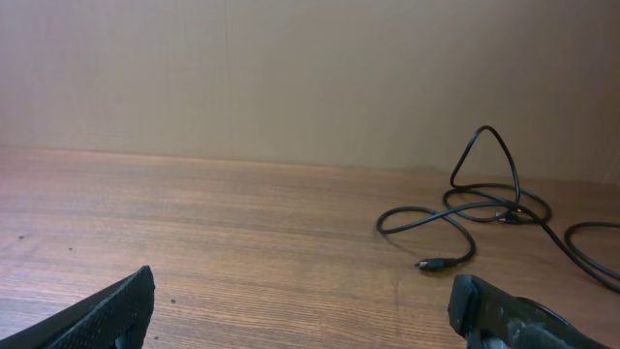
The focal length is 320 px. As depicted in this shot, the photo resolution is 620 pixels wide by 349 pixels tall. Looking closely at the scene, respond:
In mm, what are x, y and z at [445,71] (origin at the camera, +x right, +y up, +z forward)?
(237, 175, 536)

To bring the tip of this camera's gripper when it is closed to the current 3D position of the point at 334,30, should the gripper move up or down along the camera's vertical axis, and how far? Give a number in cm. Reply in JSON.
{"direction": "up", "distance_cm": 27.7}

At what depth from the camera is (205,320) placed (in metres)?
0.304

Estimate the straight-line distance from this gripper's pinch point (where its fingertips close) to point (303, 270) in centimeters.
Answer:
28.5

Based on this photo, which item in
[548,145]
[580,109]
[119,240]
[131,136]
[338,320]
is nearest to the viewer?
[338,320]

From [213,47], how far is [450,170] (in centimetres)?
50.4

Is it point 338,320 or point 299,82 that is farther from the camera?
point 299,82

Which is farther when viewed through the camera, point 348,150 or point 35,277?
point 348,150

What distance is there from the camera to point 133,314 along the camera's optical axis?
83 mm

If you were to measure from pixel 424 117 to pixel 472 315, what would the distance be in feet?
1.759

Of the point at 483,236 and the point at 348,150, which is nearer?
the point at 483,236

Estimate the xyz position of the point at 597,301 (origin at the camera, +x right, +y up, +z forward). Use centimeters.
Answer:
(30.9, -13.7, 33.2)

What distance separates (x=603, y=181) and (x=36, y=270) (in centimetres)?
90.0

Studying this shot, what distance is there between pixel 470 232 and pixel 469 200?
10.0cm

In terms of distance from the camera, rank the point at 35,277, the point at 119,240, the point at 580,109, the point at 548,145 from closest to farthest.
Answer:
the point at 35,277, the point at 119,240, the point at 580,109, the point at 548,145

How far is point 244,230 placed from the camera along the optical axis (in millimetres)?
438

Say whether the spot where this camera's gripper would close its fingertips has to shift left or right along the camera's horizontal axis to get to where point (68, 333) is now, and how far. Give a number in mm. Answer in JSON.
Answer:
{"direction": "left", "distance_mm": 47}

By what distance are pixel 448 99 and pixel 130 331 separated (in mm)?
585

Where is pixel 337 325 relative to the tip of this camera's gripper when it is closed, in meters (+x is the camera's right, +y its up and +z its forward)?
(0.030, -0.111, 0.207)

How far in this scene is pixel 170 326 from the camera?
29.7cm

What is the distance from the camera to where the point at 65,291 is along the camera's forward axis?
333 mm

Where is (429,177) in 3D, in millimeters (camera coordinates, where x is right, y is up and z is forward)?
(234, -9, 599)

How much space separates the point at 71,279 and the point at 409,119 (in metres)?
0.553

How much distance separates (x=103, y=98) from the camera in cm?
63.7

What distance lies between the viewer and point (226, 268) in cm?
36.9

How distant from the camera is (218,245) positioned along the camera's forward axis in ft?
1.332

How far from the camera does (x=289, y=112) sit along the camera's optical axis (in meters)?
0.603
